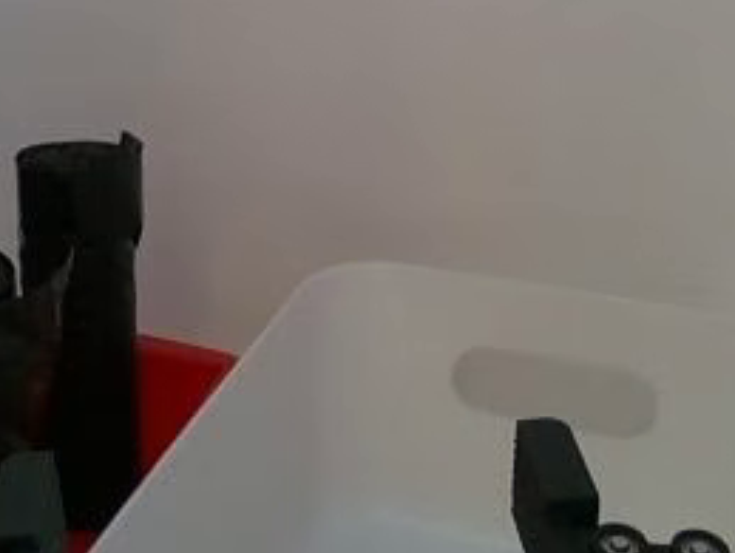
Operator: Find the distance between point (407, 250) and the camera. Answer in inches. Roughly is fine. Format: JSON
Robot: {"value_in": 21}
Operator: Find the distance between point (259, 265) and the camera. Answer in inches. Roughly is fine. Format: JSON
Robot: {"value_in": 22}
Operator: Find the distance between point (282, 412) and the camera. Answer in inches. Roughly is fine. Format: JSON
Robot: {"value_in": 17}
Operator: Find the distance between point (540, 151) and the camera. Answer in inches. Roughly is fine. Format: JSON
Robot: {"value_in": 20}
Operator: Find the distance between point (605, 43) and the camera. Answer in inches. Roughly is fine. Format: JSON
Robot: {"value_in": 19}
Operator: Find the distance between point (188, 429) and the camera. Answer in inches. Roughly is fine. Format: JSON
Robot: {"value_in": 14}
